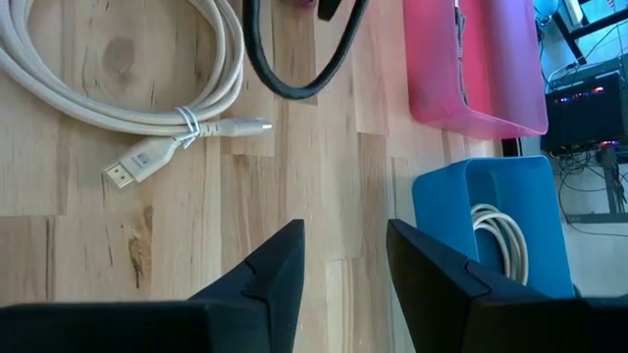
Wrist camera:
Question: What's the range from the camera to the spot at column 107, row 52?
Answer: Estimated at 20.2 centimeters.

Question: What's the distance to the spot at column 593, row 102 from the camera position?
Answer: Maybe 227.5 centimeters.

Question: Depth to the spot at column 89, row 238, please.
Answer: That's 18.5 centimeters.

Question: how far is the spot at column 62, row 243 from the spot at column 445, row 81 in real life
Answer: It comes to 33.4 centimeters.

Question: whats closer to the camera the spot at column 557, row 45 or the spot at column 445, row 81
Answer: The spot at column 445, row 81, it seems.

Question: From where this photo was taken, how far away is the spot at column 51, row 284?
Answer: 17.3 centimeters.

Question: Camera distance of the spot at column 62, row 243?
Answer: It's 17.7 centimeters away.

